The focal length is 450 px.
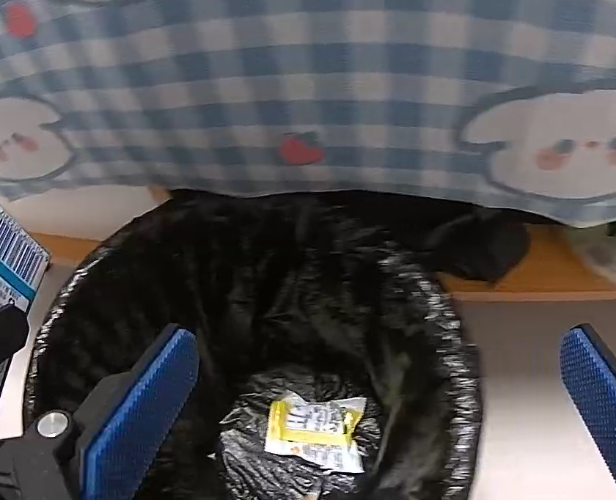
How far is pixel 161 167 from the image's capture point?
0.824 feet

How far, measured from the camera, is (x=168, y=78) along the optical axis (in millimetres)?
185

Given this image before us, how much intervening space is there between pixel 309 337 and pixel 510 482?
0.854 ft

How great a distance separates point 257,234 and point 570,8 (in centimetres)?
23.8

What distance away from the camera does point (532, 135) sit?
6.88 inches

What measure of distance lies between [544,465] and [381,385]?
0.229 m

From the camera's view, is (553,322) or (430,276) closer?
(430,276)

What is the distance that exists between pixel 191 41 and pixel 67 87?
0.278ft

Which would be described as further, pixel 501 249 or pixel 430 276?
pixel 501 249

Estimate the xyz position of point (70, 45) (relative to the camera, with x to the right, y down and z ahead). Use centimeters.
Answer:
(-11.4, -8.9, 17.4)

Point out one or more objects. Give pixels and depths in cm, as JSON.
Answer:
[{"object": "blue checked cloth", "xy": [372, 37], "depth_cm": 15.2}, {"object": "yellow wrapper", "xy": [314, 424], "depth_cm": 44.1}, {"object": "black bag", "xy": [446, 314], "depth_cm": 23.3}]

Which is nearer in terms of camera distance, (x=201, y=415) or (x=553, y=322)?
(x=201, y=415)

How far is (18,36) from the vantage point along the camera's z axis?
0.170m

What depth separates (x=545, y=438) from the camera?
0.406 metres

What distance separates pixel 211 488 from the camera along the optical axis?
397 mm

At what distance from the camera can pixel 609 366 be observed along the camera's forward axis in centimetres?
8.0

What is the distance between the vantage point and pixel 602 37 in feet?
0.407

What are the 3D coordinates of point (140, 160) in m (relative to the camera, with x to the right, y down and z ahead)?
(-0.099, -0.049, 0.247)
